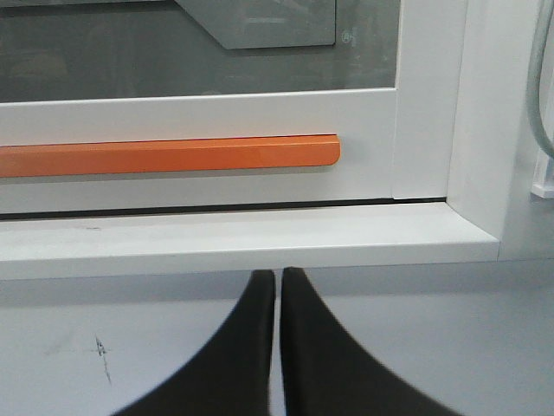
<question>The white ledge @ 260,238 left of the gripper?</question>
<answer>yes</answer>
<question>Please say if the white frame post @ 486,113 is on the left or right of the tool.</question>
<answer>right</answer>
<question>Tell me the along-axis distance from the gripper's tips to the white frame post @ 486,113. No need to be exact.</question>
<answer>roughly 27 centimetres</answer>
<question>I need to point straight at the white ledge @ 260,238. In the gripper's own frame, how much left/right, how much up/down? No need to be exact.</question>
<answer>1 centimetre to the left; 10 centimetres down</answer>
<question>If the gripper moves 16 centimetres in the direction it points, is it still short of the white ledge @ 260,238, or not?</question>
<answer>yes</answer>
